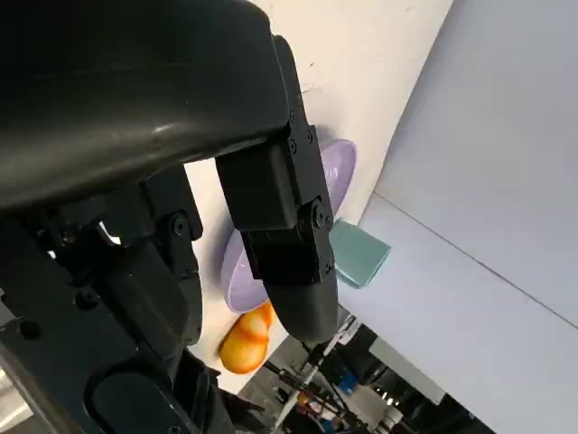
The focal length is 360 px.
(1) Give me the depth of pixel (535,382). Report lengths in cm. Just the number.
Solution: 65.0
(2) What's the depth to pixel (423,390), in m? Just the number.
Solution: 1.595
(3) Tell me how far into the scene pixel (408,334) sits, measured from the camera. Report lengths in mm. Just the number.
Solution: 826
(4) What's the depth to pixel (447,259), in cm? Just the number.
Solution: 64.2
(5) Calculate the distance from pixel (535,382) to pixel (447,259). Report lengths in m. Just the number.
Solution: 0.286
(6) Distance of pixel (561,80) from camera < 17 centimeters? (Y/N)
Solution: N
